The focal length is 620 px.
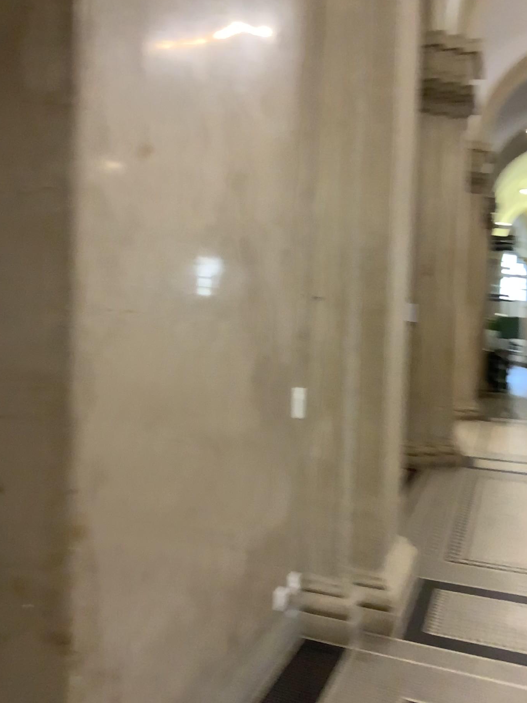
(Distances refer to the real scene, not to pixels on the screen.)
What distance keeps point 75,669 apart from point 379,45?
2.98 m

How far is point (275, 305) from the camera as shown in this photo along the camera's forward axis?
2574mm

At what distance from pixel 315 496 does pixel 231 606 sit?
88 centimetres

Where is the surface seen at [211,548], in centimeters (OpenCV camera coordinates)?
(-18, 67, 211)

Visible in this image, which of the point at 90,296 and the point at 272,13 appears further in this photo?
the point at 272,13

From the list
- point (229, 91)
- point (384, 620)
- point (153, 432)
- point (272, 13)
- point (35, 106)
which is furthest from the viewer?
point (384, 620)

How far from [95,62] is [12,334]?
66 centimetres

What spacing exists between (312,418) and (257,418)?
25.2 inches

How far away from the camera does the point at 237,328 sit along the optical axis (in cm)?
223

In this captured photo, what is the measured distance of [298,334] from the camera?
2.84 meters

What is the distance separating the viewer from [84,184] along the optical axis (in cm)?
142

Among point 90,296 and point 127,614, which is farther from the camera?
point 127,614

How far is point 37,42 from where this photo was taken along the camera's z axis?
1413mm

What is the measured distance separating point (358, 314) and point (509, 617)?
1836 mm

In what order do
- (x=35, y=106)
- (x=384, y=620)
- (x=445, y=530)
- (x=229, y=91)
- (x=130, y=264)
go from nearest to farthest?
(x=35, y=106) < (x=130, y=264) < (x=229, y=91) < (x=384, y=620) < (x=445, y=530)

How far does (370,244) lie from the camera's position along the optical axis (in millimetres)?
3128

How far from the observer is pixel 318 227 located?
3005 millimetres

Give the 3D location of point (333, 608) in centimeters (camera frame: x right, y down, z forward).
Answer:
(34, 126, 304)

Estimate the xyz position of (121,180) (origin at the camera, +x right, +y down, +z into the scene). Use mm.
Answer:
(-356, -428, 1550)

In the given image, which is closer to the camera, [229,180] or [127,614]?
[127,614]

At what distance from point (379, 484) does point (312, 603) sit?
668 mm

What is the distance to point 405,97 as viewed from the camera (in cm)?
316

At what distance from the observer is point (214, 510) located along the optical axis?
212 centimetres
